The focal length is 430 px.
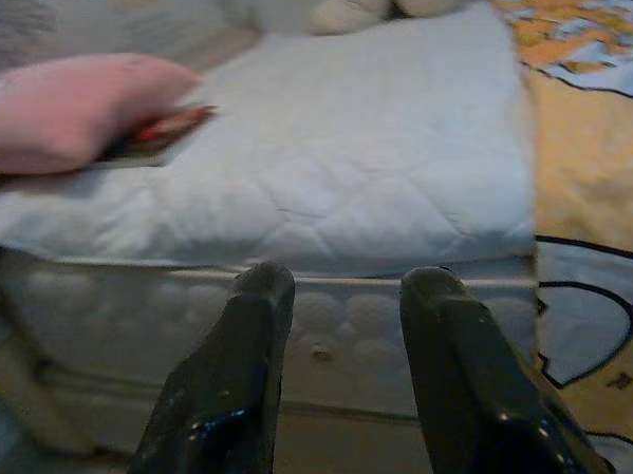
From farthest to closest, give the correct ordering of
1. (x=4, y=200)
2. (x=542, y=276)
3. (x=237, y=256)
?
(x=4, y=200) > (x=237, y=256) > (x=542, y=276)

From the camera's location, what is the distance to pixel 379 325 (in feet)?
1.676

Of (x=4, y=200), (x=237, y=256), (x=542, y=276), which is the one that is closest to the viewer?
(x=542, y=276)

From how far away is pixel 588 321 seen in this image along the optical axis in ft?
1.328

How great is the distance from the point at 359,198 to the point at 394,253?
0.074 meters

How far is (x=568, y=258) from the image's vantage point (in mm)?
397

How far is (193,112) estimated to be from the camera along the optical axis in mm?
776

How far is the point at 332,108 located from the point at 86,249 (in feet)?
1.383

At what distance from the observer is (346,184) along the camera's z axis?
503 mm

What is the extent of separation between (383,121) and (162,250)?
346mm

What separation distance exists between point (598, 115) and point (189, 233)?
1.572 feet

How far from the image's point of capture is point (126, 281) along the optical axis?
1.957 ft

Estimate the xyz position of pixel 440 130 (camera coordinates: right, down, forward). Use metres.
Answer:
(0.156, -0.134, 0.544)

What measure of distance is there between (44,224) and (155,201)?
180 mm

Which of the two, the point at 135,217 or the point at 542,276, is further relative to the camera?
the point at 135,217

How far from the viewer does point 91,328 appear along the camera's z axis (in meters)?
0.677

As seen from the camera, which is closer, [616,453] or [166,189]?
[616,453]

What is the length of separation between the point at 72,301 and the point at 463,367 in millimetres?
713

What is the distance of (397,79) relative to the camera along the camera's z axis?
74.8 centimetres

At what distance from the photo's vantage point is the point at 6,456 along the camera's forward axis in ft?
2.859

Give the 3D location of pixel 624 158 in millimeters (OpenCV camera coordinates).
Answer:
(281, -72, 394)

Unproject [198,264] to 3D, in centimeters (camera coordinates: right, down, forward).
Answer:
(-15.1, 3.5, 55.2)
